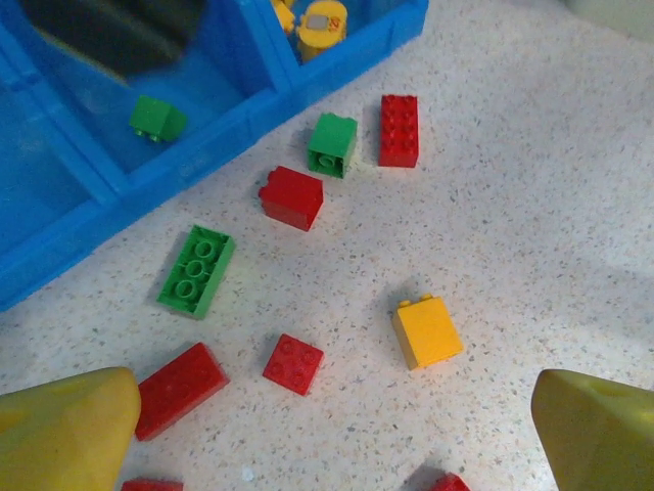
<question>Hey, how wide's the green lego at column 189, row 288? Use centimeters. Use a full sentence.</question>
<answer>The width across the green lego at column 189, row 288 works out to 3.6 cm.</answer>
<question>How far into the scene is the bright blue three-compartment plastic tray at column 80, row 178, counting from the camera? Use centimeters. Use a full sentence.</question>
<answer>The bright blue three-compartment plastic tray at column 80, row 178 appears at a camera distance of 25.8 cm.</answer>
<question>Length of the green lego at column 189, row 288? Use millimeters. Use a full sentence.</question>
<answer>The physical length of the green lego at column 189, row 288 comes to roughly 63 mm.</answer>
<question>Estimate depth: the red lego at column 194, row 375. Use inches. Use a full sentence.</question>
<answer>Relative to the camera, the red lego at column 194, row 375 sits at a depth of 10.3 in.</answer>
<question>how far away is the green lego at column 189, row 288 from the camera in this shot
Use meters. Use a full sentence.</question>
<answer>The estimated depth of the green lego at column 189, row 288 from the camera is 0.293 m.</answer>
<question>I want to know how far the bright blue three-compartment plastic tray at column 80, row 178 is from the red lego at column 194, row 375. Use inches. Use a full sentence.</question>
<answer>Between the bright blue three-compartment plastic tray at column 80, row 178 and the red lego at column 194, row 375, the distance is 5.9 in.</answer>
